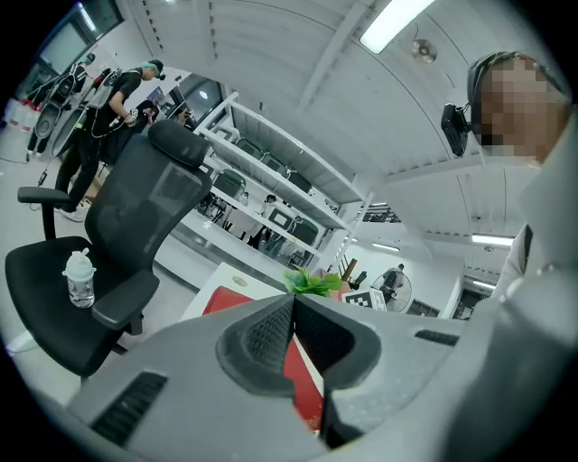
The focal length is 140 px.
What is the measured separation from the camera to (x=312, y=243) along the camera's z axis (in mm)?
1469

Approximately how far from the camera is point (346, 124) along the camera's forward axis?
1655 millimetres

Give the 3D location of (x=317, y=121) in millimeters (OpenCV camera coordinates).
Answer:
(419, -1706, 1828)

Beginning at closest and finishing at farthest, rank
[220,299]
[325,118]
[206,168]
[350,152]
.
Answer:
[220,299]
[206,168]
[325,118]
[350,152]

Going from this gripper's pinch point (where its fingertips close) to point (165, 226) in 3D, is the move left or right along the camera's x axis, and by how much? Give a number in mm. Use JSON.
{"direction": "left", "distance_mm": 478}

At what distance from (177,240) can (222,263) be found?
1515 millimetres

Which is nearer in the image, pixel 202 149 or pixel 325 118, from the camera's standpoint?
pixel 202 149

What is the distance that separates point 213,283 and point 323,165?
137.3cm

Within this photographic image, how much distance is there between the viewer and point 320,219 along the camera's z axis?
1.763 meters

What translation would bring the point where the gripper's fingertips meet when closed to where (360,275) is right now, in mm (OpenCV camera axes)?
(2671, 1779, 4653)

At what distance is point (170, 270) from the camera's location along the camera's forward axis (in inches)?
38.04

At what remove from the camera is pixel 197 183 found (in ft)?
1.560

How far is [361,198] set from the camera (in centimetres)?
145.5

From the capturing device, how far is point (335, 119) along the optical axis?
1.664 m

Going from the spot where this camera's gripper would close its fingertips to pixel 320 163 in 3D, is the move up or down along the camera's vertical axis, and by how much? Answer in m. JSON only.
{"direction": "up", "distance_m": 0.715}

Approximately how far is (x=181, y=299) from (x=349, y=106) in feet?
9.339

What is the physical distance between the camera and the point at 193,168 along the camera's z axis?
0.475 meters

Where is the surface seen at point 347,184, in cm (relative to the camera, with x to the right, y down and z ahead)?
(60.9, -47.5, 138.3)

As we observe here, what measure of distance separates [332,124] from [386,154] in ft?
3.164

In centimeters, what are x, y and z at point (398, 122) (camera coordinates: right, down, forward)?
(130.1, -128.5, 113.5)

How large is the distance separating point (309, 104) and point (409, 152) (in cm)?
161.0

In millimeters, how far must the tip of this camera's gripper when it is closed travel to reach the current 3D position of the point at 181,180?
615

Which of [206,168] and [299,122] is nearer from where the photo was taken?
[206,168]

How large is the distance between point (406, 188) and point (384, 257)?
3.402 meters

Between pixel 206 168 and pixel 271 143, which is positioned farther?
pixel 271 143

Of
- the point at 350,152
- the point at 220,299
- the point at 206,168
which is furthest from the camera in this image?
the point at 350,152

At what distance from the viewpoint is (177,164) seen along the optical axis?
1.450 feet
